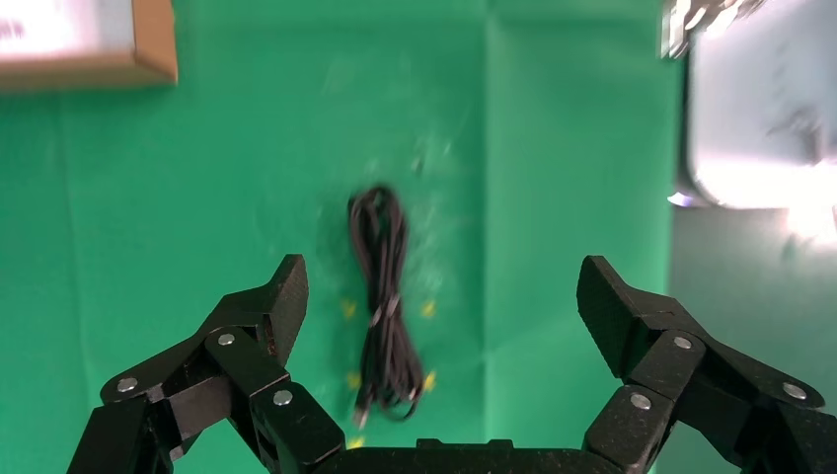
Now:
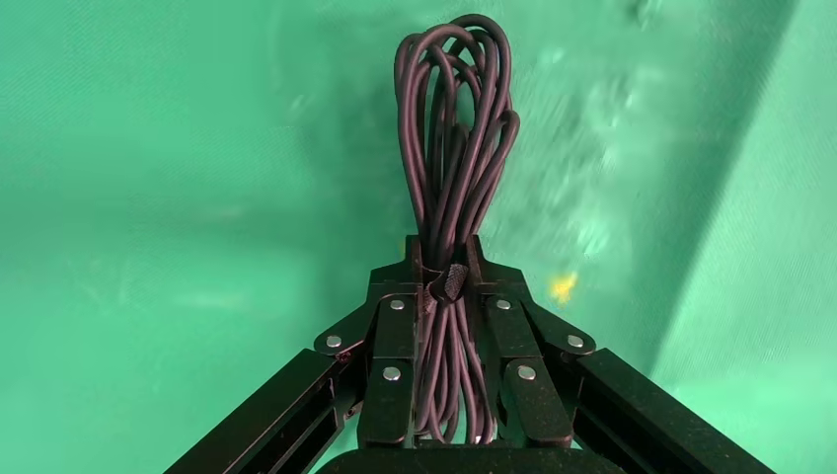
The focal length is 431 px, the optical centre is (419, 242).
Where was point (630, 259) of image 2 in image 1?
[457, 287]
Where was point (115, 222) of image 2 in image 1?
hidden
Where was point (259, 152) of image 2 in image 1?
hidden
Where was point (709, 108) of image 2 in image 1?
[469, 207]
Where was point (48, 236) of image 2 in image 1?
hidden
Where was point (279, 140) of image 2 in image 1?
hidden
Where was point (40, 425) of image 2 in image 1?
out of view
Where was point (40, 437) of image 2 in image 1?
out of view
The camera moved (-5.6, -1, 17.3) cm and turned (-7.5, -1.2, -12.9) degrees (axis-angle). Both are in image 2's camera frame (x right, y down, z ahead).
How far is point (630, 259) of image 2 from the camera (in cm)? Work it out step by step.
Match in image 1: (457, 287)
Lens distortion: small
With the camera's turn undone = (457, 287) rotated by (7.5, 1.2, 12.9) degrees = (461, 239)
Parallax in x = 461 − 630 = -169 px
Pixels from centre = 461 − 419 = 42 px
Depth = (focal length × move right − pixels from centre × move ahead) / parallax = (431 × (-5.6) − 42 × 17.3) / (-169) = (-2413.6 − 726.6) / (-169) = -3140.2 / (-169) = 18.6 cm
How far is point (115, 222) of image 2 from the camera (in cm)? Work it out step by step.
Match in image 1: hidden, so can't triangulate
Depth by eye ≈ 18.9 cm
